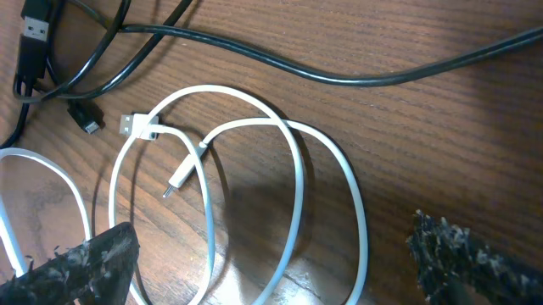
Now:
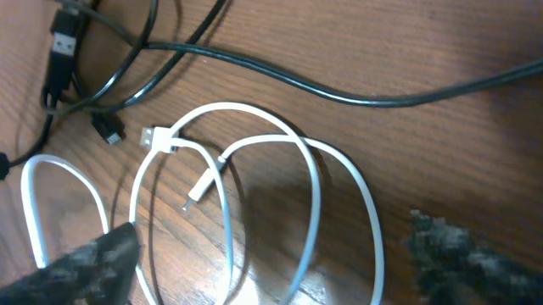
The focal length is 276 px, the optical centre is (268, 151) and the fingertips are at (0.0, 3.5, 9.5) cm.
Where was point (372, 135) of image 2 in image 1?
[355, 115]
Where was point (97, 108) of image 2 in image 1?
[72, 96]
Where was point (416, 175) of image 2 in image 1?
[400, 155]
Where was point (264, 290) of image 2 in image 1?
[248, 277]
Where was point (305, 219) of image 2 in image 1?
[289, 206]
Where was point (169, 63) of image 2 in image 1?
[146, 46]
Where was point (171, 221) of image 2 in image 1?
[153, 210]
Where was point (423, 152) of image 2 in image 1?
[408, 131]
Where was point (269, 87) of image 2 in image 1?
[250, 69]
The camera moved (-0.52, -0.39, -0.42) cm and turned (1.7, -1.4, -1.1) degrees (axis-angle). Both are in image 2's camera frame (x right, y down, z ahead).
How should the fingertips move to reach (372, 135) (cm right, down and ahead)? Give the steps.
Match in image 1: (355, 115)
Lens distortion: small
With the camera's turn undone = (355, 115) rotated by (-1.7, 1.4, 1.1) degrees = (363, 125)
Disparity in y = 125 - 135 = -10 px
Pixels from centre = 125 - 151 = -26 px
Depth = (focal length · move down - pixels from centre · move ahead) / disparity = (276 · (-0.39) - (-26) · (-0.42)) / (-10) = (-107.64 - 10.92) / (-10) = -118.56 / (-10) = 11.9 cm
Right of the camera = (x - centre x) · depth / focal length = (372 - 268) · 11.9 / 276 = 4.5 cm
Down from the camera = (y - centre y) · depth / focal length = (135 - 151) · 11.9 / 276 = -0.7 cm
From the fingertips = (right, down, depth) - fingertips = (4.5, -0.7, 11.9) - (0.0, 3.5, 9.5) = (4.5, -4.2, 2.4) cm
Would the fingertips close on that exact spot? no
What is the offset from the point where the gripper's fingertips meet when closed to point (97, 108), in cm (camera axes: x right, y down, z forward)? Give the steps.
Match in image 1: (72, 96)
Lens distortion: small
With the camera's turn undone = (72, 96) rotated by (-1.7, 1.4, 1.1) degrees = (84, 102)
Disparity in x = 84 - 97 = -13 px
Pixels from centre = 84 - 268 = -184 px
Depth = (focal length · move right - pixels from centre · move ahead) / disparity = (276 · (-0.52) - (-184) · (-0.42)) / (-13) = (-143.52 - 77.28) / (-13) = -220.8 / (-13) = 17.0 cm
Right of the camera ≈ -10.7 cm
Down from the camera ≈ -2.7 cm
From the fingertips = (right, down, depth) - fingertips = (-10.7, -2.7, 17.0) - (0.0, 3.5, 9.5) = (-10.7, -6.2, 7.5) cm
Would the fingertips close on that exact spot? no
